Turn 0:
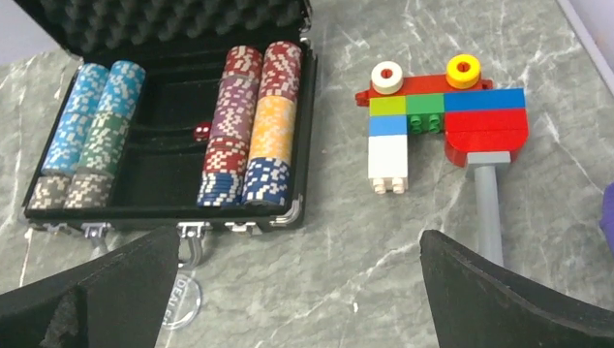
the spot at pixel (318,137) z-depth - 43 centimetres
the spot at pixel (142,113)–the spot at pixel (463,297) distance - 44 centimetres
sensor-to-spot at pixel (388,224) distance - 37 centimetres
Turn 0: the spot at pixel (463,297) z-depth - 10 centimetres
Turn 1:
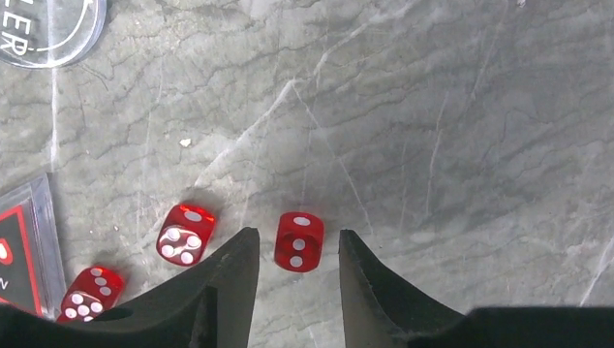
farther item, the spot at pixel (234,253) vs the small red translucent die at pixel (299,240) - the small red translucent die at pixel (299,240)
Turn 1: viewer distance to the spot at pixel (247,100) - 15 centimetres
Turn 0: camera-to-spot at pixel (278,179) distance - 37 centimetres
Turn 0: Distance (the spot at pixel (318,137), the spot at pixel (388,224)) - 12 centimetres
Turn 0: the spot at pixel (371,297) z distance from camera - 34 centimetres
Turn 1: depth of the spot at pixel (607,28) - 15 centimetres
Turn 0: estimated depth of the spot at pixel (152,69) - 49 centimetres
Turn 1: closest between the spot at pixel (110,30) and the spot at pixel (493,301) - the spot at pixel (110,30)
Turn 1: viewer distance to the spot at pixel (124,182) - 16 centimetres
